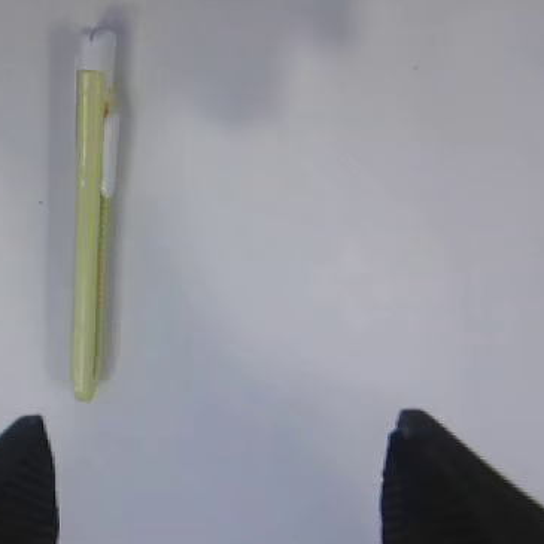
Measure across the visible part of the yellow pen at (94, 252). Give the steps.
Physical size ≈ 12.6 cm
Opposite edges: (92, 395), (98, 29)
Size in the image = √((98 - 92)² + (395 - 29)²) = 366 px
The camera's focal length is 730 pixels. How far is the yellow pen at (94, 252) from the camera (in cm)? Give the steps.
Depth = focal length · physical size / size in the image = 730 · 12.6 / 366 = 25.1 cm
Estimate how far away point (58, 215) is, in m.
0.256
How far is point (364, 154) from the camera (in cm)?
24.2
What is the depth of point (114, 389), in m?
0.275
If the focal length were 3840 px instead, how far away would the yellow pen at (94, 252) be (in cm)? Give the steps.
Depth = focal length · physical size / size in the image = 3840 · 12.6 / 366 = 132.2 cm
